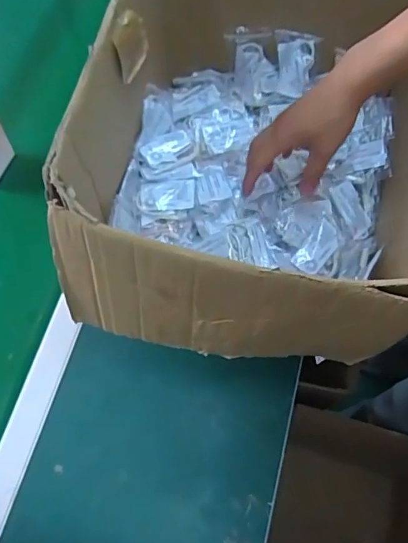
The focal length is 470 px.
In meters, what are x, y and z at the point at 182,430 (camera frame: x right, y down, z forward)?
(-0.028, 0.208, 0.601)

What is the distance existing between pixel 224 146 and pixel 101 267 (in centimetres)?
31.0

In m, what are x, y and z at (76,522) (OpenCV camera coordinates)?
(-0.149, 0.292, 0.533)

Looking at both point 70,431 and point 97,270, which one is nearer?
point 97,270

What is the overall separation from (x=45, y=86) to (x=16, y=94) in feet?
0.256

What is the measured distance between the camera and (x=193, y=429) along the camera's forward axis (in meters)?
0.602

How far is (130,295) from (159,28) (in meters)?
0.423

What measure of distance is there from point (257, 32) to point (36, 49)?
2.315ft

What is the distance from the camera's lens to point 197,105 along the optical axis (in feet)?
2.206

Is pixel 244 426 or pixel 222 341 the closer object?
pixel 222 341

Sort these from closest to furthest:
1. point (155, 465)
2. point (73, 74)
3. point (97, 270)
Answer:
point (97, 270), point (155, 465), point (73, 74)

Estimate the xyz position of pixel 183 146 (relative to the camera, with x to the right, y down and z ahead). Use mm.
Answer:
(-28, -170, 655)

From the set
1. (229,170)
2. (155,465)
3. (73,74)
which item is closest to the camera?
(155,465)

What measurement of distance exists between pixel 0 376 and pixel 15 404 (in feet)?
0.162

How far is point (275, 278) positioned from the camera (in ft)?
1.204

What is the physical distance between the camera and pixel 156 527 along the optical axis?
0.535 metres

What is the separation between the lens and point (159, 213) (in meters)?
0.612

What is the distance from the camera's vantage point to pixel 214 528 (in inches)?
21.02

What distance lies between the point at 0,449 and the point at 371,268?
0.499 meters

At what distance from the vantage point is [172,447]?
59.0cm

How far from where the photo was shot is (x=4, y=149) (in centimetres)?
73.3

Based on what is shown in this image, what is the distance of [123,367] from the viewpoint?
616 millimetres

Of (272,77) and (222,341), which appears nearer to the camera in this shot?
(222,341)
